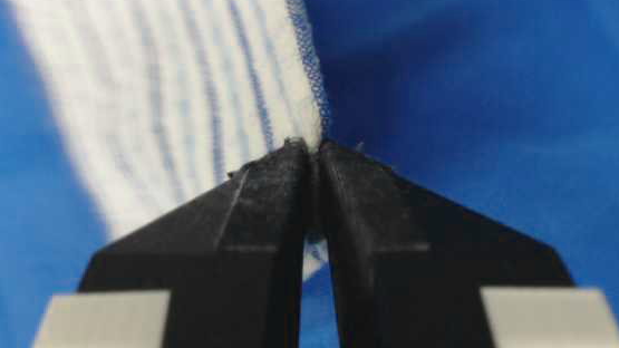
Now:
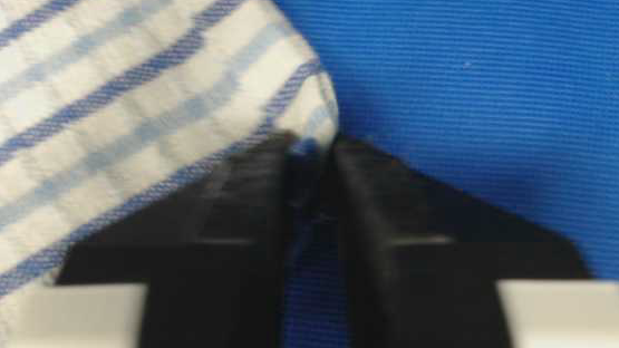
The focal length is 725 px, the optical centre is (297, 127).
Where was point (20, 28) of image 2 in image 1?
out of view
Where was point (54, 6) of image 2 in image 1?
out of view
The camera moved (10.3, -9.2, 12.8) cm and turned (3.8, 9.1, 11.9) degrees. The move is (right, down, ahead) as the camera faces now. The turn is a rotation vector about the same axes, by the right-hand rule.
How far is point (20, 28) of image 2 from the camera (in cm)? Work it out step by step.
In image 1: out of view, so can't triangulate
Depth by eye ≈ 17.5 cm
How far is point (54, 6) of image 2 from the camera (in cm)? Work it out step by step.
In image 1: out of view, so can't triangulate
Depth by eye ≈ 17.6 cm
